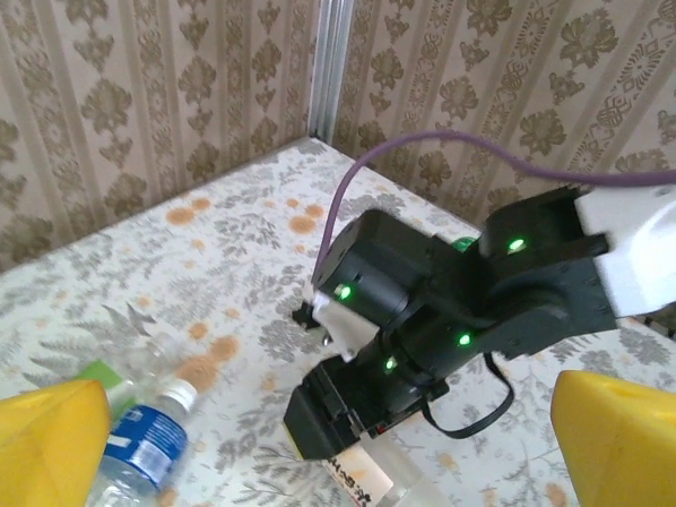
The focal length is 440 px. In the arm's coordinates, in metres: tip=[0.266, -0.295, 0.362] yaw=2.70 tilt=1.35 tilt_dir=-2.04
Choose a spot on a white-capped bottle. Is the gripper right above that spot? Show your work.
White-capped bottle: at (147, 449)
Where the gripper would land: below the image
Offset right in the image ≈ -0.111 m
Offset up in the image ≈ 0.113 m
Image right, in the arm's axes = (cos(yaw), sin(yaw)) = (cos(2.70), sin(2.70)) = (-0.904, 0.427)
Image up, in the arm's axes = (-sin(yaw), cos(yaw)) = (-0.427, -0.904)
Move = offset right × image right + offset up × image up = -0.111 × (-0.904, 0.427) + 0.113 × (-0.427, -0.904) = (0.052, -0.150) m
Goal = tip + move = (0.266, -0.295) + (0.052, -0.150) = (0.318, -0.445) m
Distance to move = √(0.052² + (-0.150)²) = 0.159 m
Lined up (within 0.02 m)? 0.159 ≥ 0.02, so no
